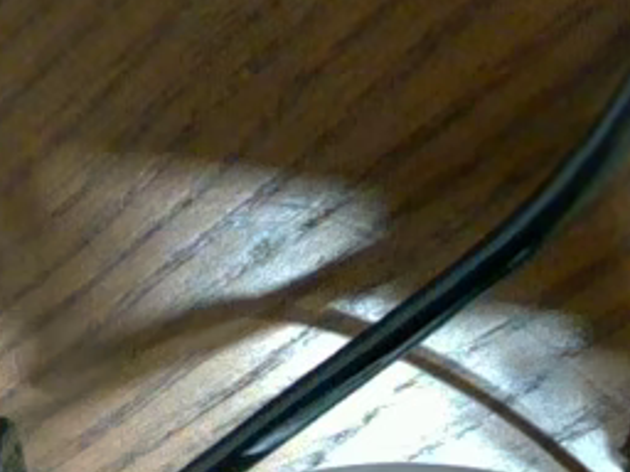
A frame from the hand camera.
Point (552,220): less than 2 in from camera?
No.
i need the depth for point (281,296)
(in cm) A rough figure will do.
10 cm.
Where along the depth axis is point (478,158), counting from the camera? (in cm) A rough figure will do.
9 cm.
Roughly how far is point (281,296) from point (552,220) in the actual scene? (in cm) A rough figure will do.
3 cm.
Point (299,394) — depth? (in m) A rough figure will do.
0.10 m.
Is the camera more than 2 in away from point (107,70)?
Yes.
